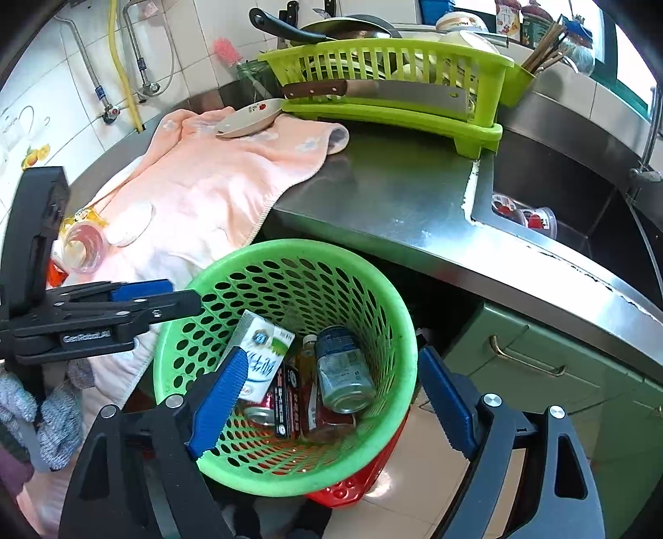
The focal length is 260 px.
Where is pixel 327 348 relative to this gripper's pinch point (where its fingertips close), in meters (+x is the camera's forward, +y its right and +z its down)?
(0.198, -0.005, 0.051)

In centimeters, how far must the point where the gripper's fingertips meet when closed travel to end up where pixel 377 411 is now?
12.5

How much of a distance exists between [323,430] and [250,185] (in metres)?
0.335

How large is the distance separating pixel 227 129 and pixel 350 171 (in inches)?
14.53

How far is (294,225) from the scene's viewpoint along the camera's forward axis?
0.301 metres

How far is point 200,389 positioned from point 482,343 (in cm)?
31.7

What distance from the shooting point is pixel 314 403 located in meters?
0.308

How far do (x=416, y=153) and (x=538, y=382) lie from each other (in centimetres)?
40.1

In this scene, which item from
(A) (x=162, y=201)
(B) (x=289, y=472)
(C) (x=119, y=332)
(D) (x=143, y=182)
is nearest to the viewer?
(C) (x=119, y=332)

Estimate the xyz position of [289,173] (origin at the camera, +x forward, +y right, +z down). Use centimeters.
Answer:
(30.9, -5.4, -14.1)

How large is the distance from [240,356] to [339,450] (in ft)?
0.566

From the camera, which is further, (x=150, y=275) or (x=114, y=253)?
(x=114, y=253)

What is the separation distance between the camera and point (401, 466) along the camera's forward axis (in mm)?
679

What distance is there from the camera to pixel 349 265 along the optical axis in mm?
274

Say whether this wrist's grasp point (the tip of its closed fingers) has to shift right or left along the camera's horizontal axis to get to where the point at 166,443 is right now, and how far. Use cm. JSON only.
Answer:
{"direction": "left", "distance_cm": 4.9}

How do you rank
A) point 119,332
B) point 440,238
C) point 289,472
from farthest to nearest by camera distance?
point 440,238
point 289,472
point 119,332

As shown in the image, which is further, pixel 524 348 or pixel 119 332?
pixel 524 348

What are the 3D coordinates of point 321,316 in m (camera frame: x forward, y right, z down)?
(0.390, -0.014, 0.053)

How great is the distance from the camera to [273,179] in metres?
0.303

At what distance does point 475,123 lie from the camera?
26.5 centimetres

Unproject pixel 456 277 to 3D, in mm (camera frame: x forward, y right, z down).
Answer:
(227, 123, -5)

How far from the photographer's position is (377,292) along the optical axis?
0.254m

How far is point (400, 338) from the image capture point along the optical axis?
21.6cm

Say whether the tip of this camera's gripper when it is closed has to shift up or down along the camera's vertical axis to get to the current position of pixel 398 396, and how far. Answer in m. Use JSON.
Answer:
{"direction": "down", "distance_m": 0.055}

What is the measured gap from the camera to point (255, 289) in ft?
1.113

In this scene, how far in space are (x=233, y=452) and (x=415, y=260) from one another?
272 mm
